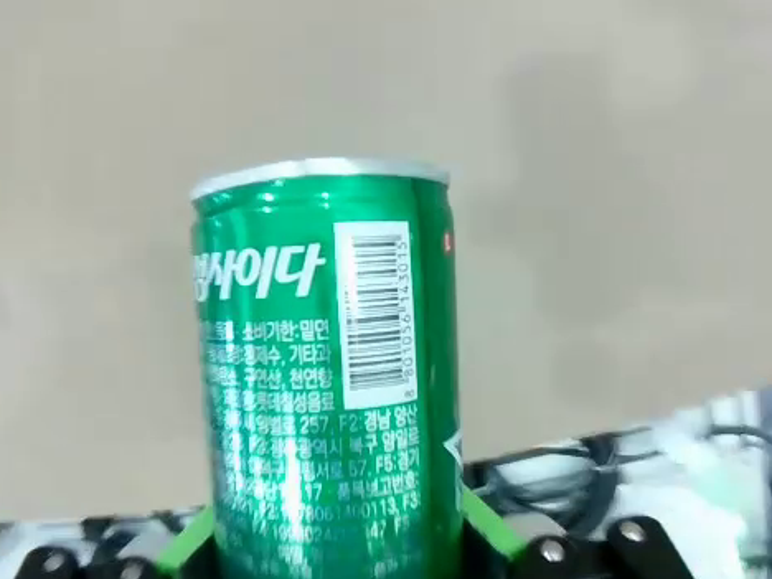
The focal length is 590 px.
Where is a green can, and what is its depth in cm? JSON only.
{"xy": [327, 292], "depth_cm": 9.2}
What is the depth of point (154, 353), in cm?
43.4
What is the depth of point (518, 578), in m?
0.09
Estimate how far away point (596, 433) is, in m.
0.35
